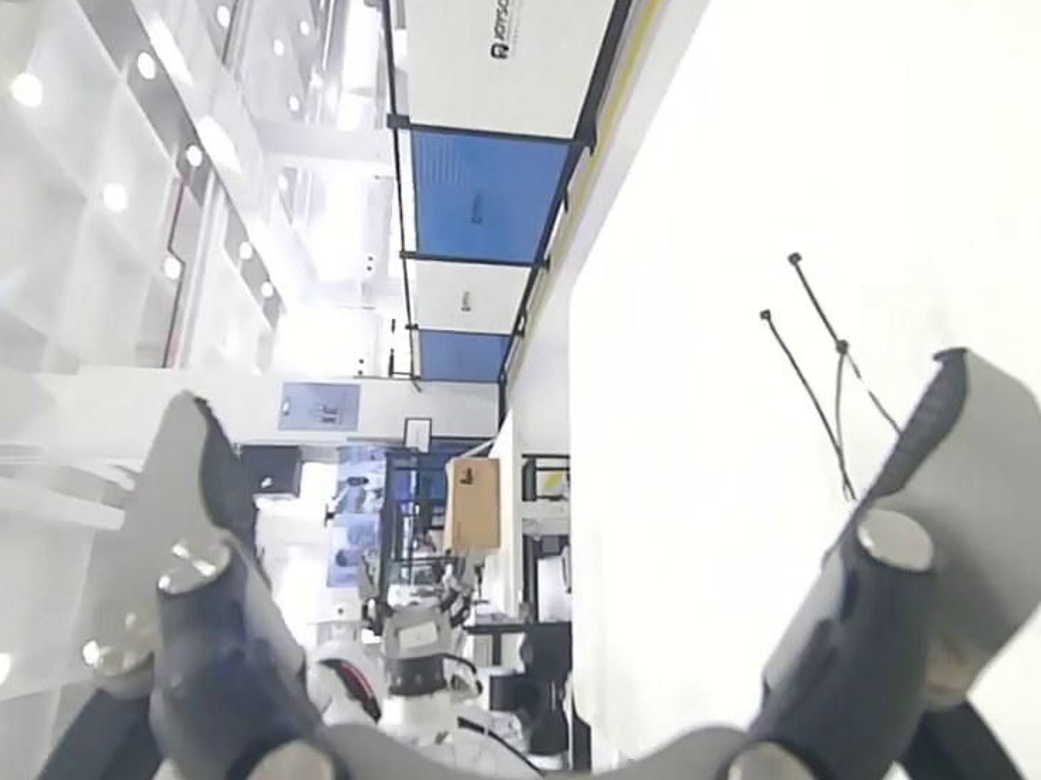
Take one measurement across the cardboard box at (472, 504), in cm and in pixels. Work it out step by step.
Physical span ≈ 27.6 cm
Edge pixels: (472, 457), (472, 550)
Span in pixels = 550 - 457 = 93 px
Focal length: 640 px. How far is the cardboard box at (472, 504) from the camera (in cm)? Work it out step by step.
Depth = focal length * physical span / span in pixels = 640 * 27.6 / 93 = 189.9 cm
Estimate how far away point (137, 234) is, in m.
6.250
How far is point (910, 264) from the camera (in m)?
0.272
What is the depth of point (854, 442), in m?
0.307
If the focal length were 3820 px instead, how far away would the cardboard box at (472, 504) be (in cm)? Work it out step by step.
Depth = focal length * physical span / span in pixels = 3820 * 27.6 / 93 = 1133.7 cm
